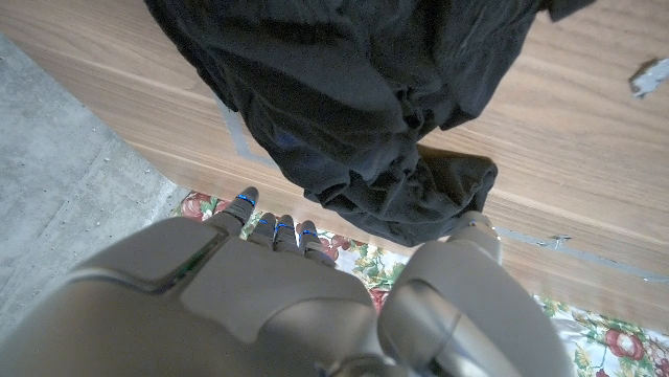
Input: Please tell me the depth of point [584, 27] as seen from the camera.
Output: From the lens, point [584, 27] is about 10.9 centimetres away.
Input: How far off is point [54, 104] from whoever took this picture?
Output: Seen from the camera, point [54, 104] lies at a depth of 28.5 centimetres.
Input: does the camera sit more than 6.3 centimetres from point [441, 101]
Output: yes
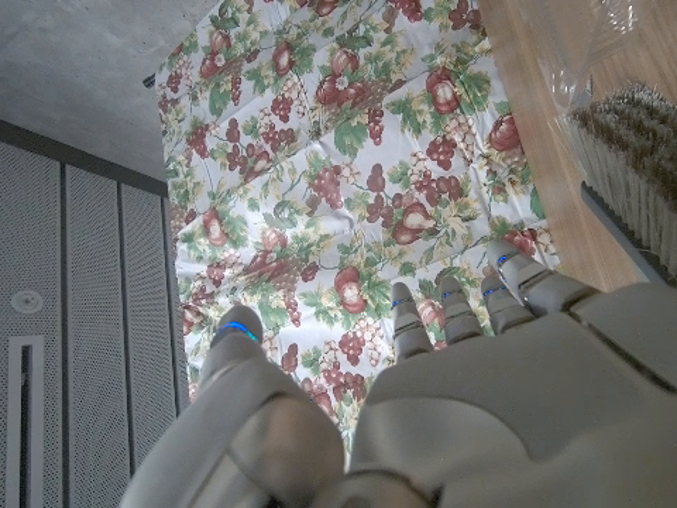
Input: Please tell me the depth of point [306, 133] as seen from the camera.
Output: From the lens, point [306, 133] is about 75.3 centimetres away.
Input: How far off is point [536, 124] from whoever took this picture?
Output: Seen from the camera, point [536, 124] lies at a depth of 41.7 centimetres.
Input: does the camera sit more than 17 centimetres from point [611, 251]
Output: yes
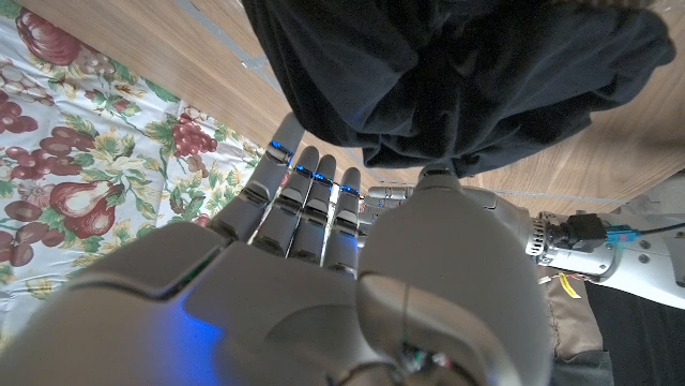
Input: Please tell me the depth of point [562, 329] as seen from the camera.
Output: From the lens, point [562, 329] is about 86.3 centimetres away.
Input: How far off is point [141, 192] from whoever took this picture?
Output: Seen from the camera, point [141, 192] lies at a depth of 43.9 centimetres.
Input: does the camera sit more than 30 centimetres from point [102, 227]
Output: yes
